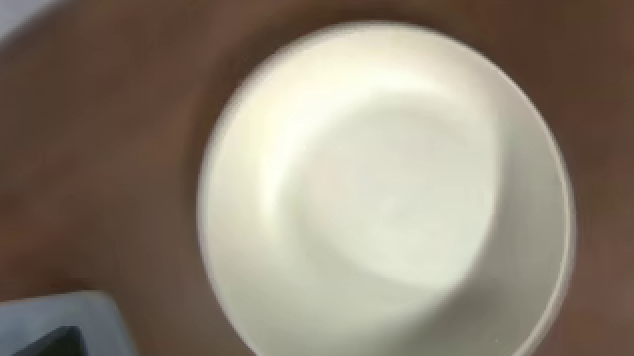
The z-distance from the camera to the cream bowl at (385, 215) is 15 in.
The z-distance from the camera to the surface at (289, 267) is 15 in.
The z-distance from the camera to the surface at (85, 75) is 18 in.
The z-distance from the camera to the surface at (433, 163) is 15 in.
